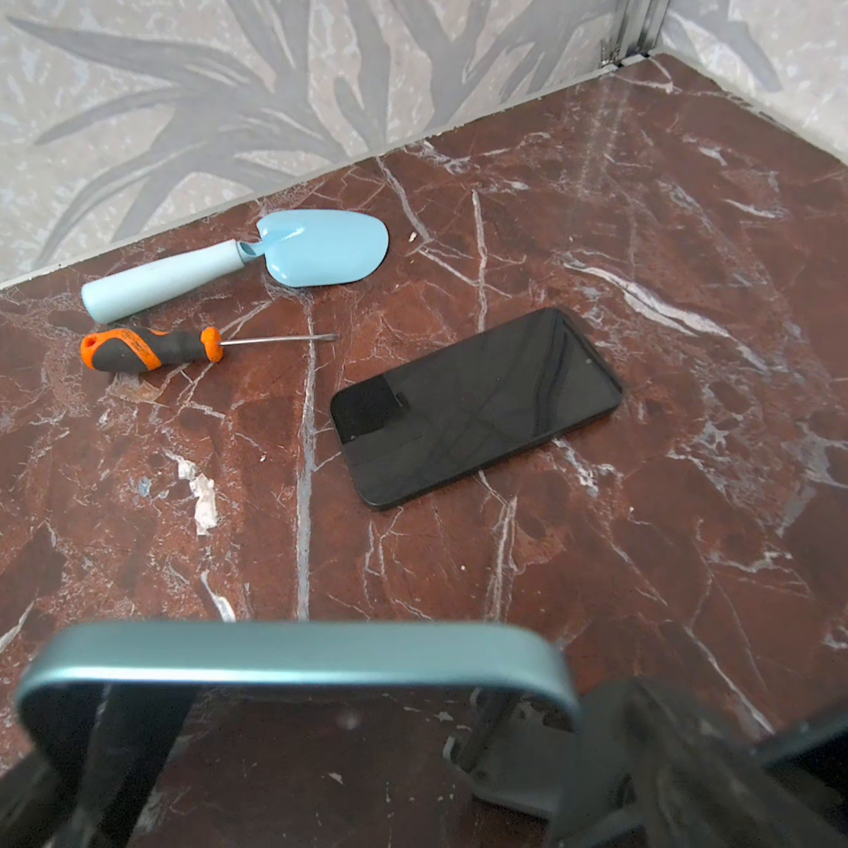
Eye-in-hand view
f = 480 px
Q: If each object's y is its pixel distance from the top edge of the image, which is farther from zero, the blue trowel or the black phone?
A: the black phone
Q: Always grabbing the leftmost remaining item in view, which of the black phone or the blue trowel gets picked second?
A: the black phone
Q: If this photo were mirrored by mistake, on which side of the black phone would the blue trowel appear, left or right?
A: right
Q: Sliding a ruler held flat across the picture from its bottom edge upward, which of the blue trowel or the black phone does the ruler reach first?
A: the black phone
